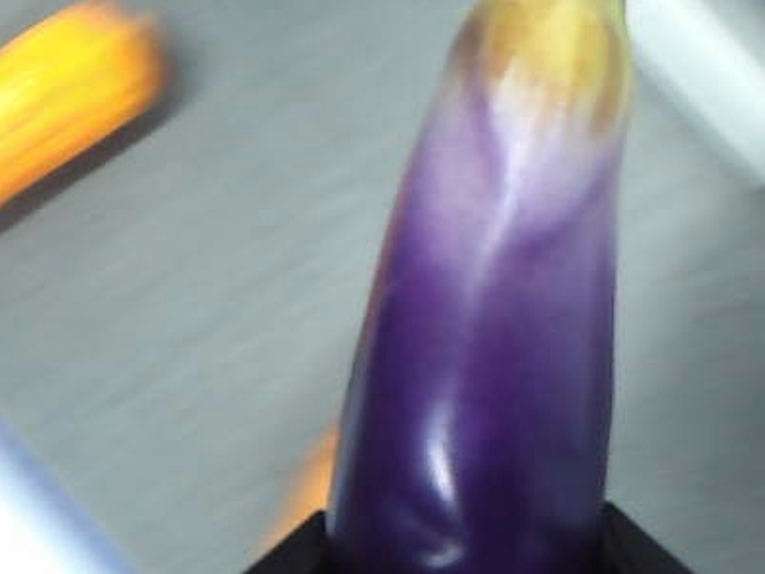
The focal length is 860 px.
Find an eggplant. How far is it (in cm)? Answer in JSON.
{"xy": [466, 500], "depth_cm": 8.6}
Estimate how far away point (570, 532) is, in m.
0.092
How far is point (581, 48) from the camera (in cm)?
9.5
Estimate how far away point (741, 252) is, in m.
0.386
